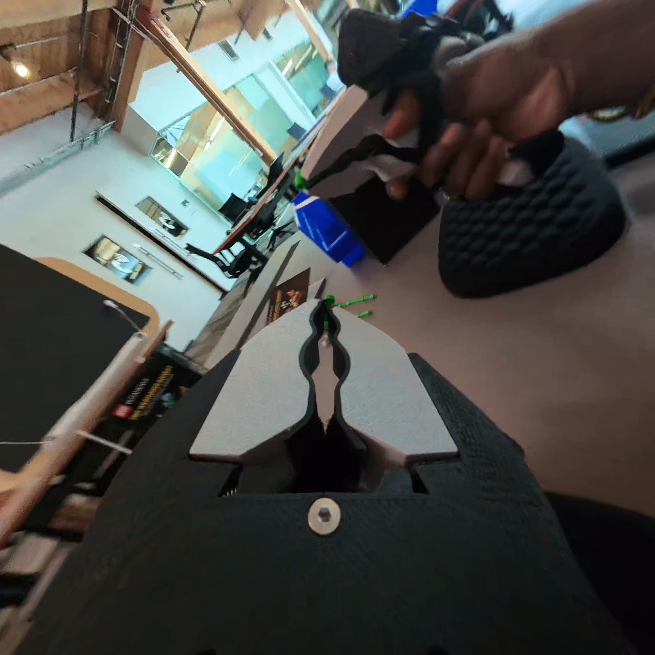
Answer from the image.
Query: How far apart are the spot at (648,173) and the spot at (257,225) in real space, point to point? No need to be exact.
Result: About 266 cm
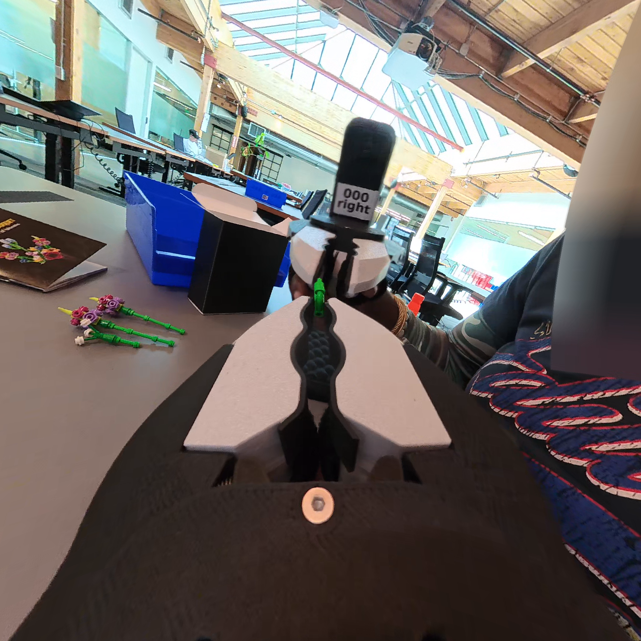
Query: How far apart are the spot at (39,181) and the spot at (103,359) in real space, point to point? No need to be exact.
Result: About 67 cm
